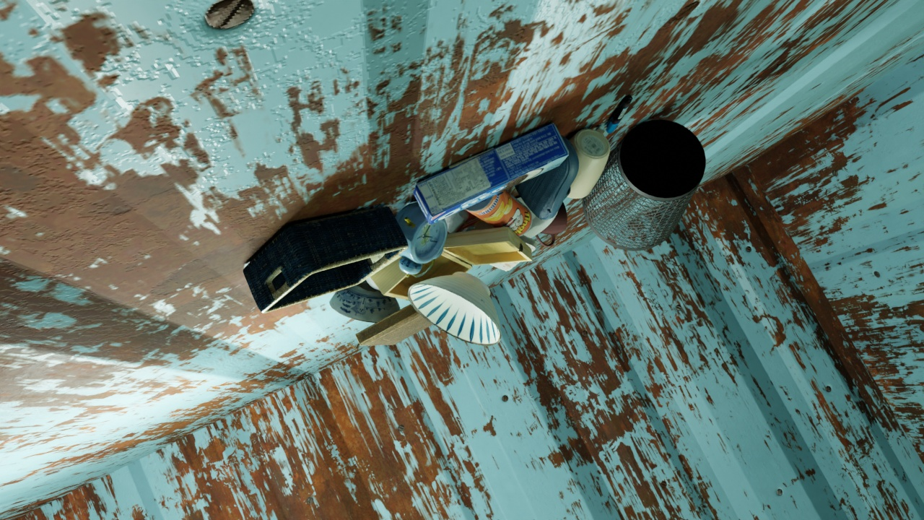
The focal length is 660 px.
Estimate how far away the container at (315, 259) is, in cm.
93.1
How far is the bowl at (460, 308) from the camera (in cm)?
113.4
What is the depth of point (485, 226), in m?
1.40
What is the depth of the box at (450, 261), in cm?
122.1
